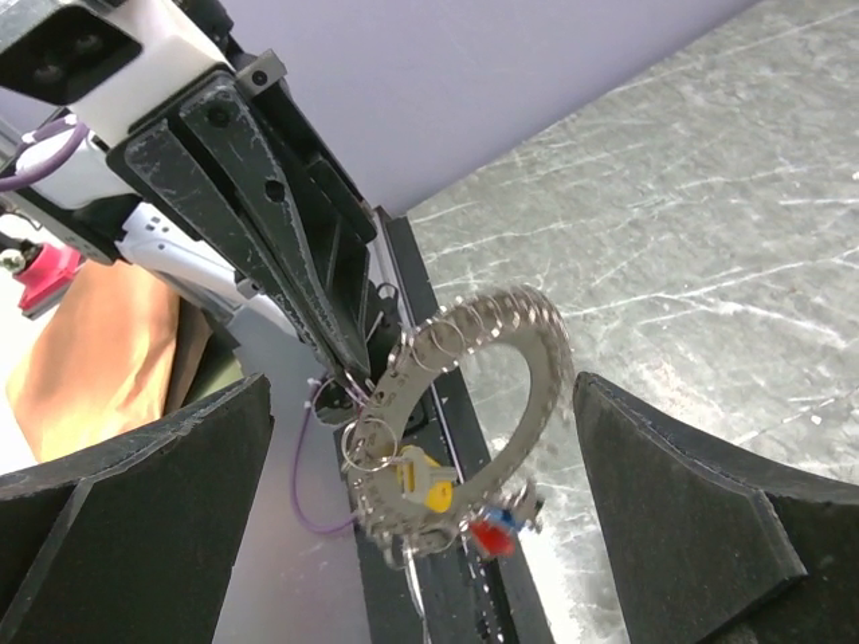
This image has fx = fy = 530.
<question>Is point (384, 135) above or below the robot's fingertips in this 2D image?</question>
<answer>Above.</answer>
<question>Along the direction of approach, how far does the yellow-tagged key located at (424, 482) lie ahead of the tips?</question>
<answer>Approx. 2.1 centimetres.</answer>
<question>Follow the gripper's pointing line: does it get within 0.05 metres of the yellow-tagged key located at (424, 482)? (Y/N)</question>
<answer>N.</answer>
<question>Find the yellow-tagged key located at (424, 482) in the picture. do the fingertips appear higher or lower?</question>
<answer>Higher.</answer>
